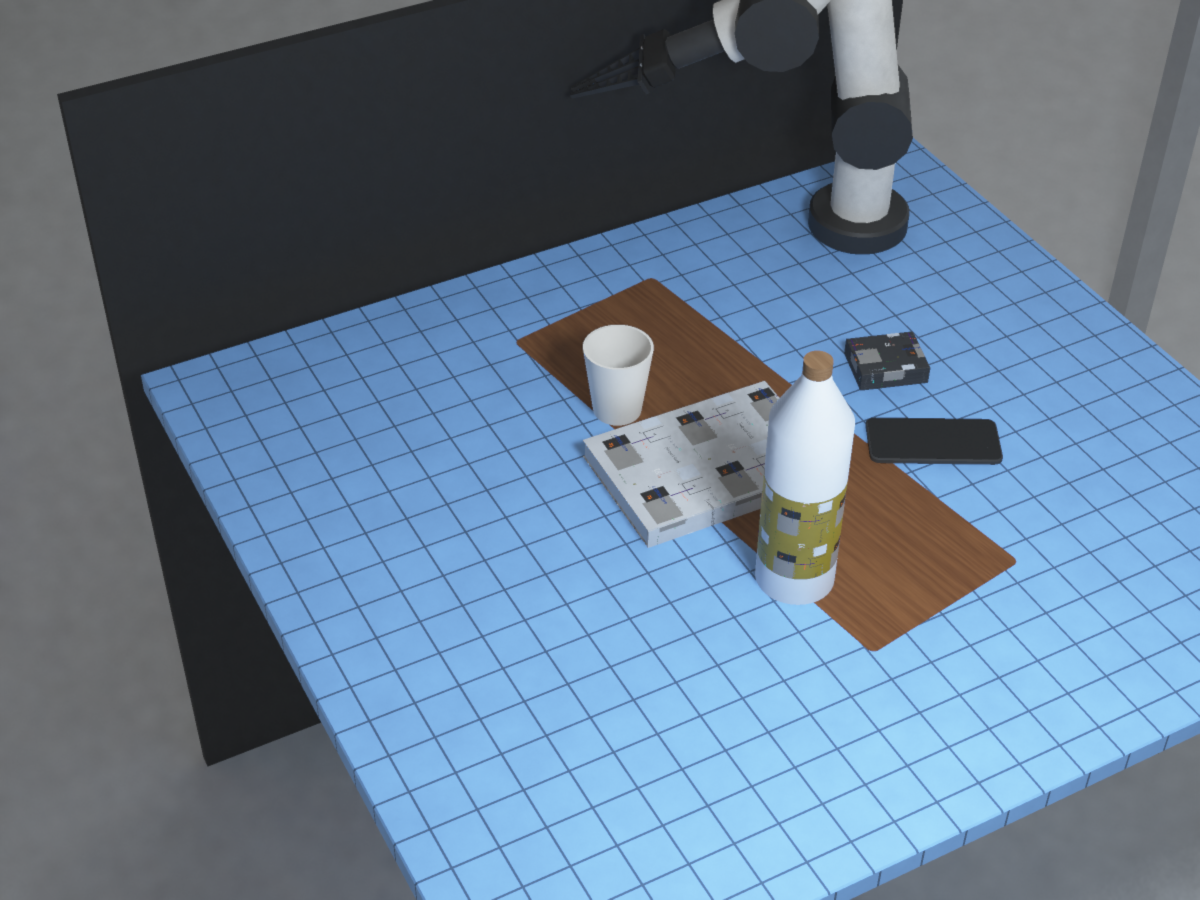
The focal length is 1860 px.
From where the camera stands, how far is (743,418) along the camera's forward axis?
2.220 metres

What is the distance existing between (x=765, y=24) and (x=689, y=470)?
56.9 centimetres

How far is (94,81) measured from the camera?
445.0cm

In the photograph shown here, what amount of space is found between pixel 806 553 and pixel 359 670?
0.489 meters

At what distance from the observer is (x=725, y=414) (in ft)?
7.301

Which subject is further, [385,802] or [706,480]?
[706,480]

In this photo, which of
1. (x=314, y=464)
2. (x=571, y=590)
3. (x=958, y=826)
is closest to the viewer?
(x=958, y=826)

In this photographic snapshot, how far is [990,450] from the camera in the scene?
2.209 m

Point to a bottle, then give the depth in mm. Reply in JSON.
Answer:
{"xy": [804, 486], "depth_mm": 1915}

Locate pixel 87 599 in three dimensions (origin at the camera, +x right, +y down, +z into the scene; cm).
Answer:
(-88.4, 25.8, 321.1)

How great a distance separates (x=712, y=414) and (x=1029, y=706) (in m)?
0.527

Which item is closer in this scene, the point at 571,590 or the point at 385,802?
the point at 385,802

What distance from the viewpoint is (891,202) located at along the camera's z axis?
253.8cm

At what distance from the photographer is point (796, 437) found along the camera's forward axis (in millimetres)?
1879

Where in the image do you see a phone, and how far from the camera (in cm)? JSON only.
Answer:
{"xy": [933, 441], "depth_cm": 222.0}

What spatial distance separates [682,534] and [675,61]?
0.647 meters

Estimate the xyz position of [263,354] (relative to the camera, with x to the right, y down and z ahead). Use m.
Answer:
(-0.424, -0.120, 2.346)

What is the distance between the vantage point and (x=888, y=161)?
241.5cm

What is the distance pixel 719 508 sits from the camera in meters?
2.111
